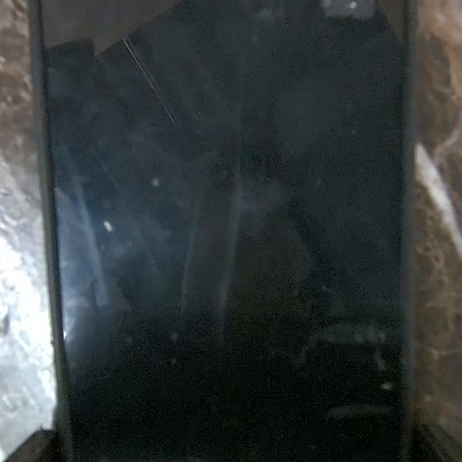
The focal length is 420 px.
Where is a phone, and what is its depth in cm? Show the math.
Location: (220, 13)
Opposite edges: (47, 239), (409, 239)
Size in pixels = 409 - 47 = 362 px
True size ~ 7.2 cm
Distance = focal length * true size / size in pixels = 420 * 7.2 / 362 = 8.4 cm
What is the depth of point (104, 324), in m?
0.085
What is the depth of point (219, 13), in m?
0.079
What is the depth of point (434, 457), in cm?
8.4
